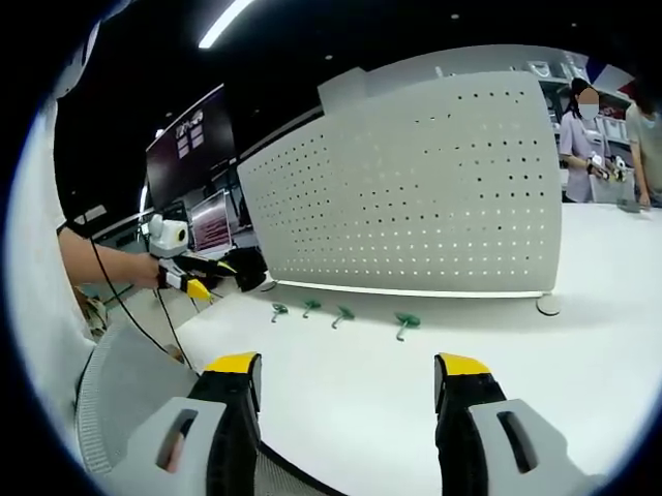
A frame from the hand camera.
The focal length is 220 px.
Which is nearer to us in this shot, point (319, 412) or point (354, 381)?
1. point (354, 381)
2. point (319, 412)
2
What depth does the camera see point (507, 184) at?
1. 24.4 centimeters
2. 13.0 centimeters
1
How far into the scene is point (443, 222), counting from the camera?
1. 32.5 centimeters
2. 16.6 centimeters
1
